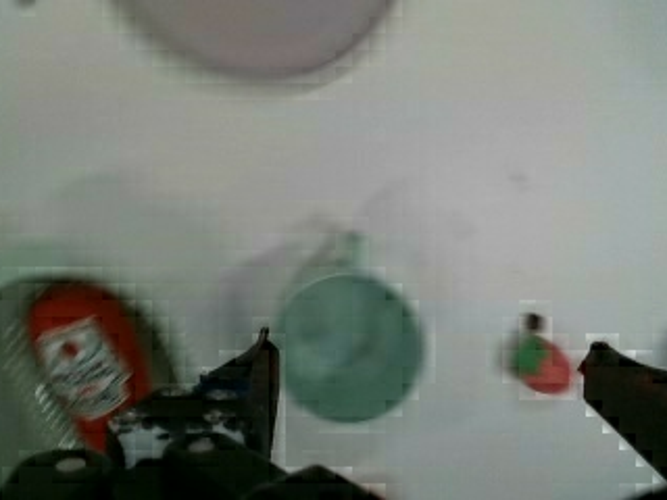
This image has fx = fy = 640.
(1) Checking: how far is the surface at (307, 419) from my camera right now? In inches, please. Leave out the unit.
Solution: 20.8
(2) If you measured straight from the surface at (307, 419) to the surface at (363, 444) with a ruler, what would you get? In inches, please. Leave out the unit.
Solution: 2.0
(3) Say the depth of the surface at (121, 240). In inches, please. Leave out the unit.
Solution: 20.6
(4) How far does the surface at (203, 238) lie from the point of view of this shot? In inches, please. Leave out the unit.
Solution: 21.2
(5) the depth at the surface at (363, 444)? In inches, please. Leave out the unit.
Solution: 20.8
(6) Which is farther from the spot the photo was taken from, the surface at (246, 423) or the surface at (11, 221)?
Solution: surface at (11, 221)
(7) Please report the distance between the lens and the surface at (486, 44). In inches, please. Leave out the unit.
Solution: 21.2
